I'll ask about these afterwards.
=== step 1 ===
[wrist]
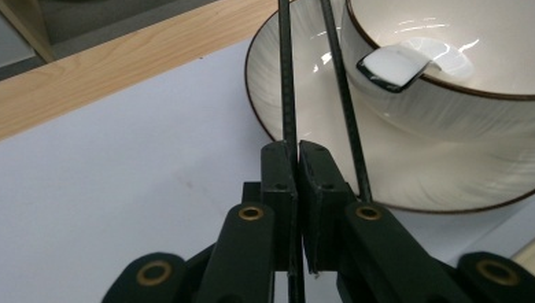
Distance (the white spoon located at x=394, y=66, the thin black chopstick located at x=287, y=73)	5 centimeters
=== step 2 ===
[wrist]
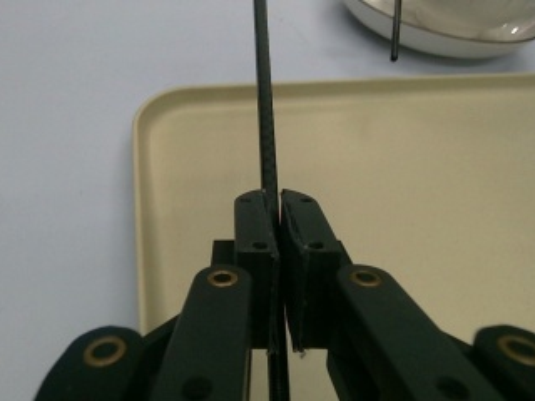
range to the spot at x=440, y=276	17 centimeters
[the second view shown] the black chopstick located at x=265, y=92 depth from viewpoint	13 centimeters
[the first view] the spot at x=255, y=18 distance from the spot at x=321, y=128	16 centimeters
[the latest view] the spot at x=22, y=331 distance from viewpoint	13 centimeters
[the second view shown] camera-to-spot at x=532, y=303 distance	17 centimeters
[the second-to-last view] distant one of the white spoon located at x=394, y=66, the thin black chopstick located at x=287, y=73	the thin black chopstick
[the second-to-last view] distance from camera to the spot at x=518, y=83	16 centimeters
